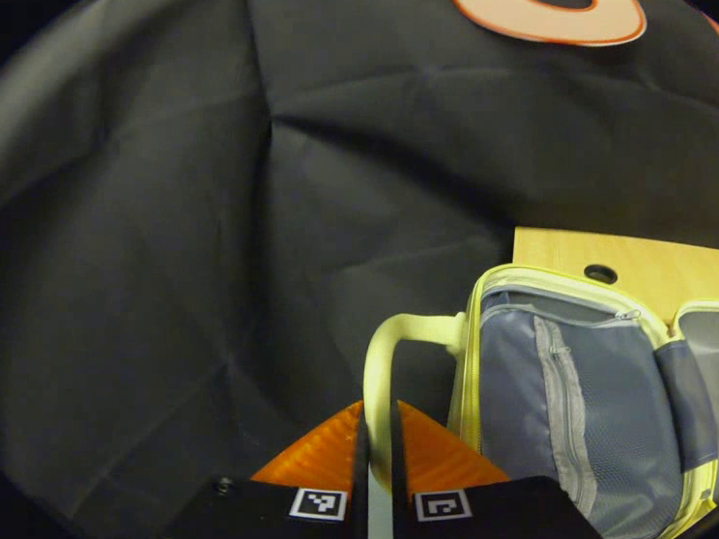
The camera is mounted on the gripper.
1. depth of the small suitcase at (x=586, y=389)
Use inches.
4.8 in.
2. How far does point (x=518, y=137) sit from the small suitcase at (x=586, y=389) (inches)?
My estimate is 7.9 in.
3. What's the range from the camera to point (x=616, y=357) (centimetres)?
It's 13.2 cm away.
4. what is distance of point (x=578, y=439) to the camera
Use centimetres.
10.1 cm from the camera.
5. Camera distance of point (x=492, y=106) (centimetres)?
I'd say 18.1 cm.
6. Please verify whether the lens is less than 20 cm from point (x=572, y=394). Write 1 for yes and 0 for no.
1
